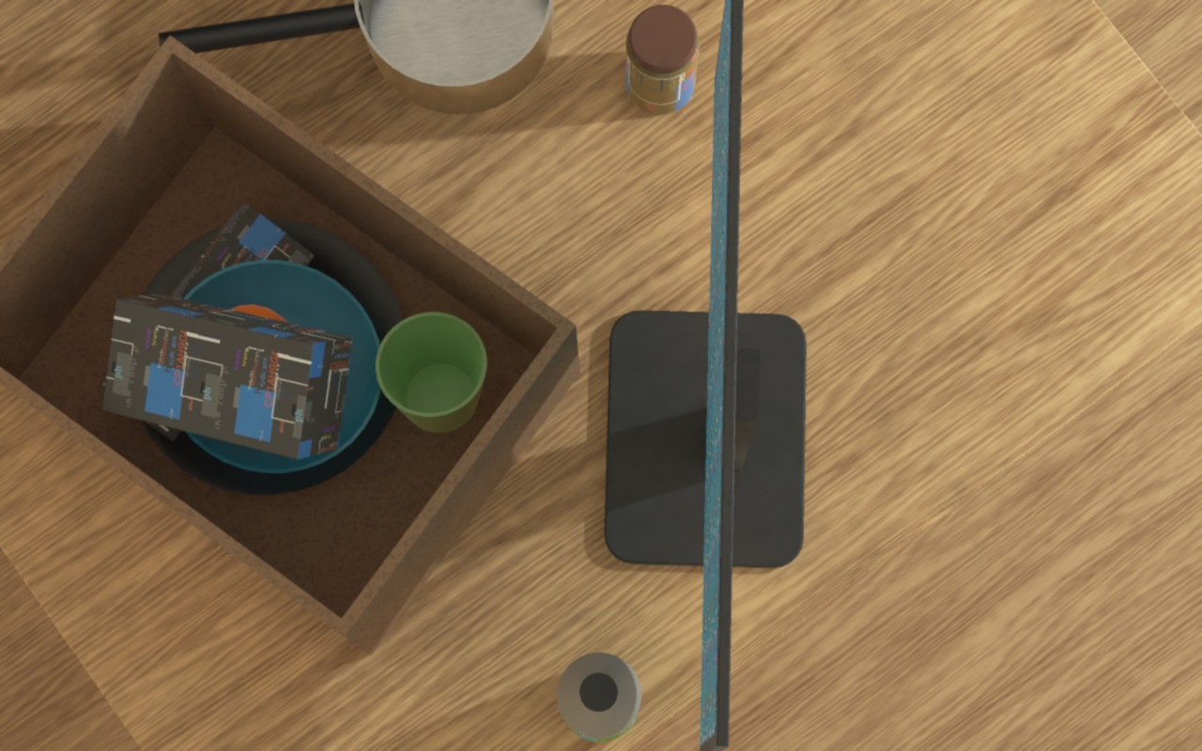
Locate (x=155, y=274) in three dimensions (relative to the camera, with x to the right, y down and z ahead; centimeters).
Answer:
(-38.5, -8.7, 218.3)

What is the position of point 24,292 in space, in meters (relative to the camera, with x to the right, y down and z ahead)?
(-0.469, -0.068, 2.060)

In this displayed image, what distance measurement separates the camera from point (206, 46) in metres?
2.120

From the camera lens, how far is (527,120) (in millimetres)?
2226

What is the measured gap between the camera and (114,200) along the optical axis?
2111 mm

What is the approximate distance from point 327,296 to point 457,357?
12.1 centimetres

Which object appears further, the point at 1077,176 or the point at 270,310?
the point at 1077,176

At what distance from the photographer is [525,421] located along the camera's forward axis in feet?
6.786

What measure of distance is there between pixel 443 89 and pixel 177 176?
0.843ft

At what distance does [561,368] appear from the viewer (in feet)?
6.739

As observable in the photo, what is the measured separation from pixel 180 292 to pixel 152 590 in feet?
0.862

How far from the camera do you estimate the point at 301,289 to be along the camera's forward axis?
6.895 ft

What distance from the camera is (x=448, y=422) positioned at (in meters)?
2.083

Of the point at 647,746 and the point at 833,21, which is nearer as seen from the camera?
the point at 833,21

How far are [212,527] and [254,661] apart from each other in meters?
0.237

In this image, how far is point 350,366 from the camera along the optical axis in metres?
2.100

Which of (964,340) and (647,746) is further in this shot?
(647,746)
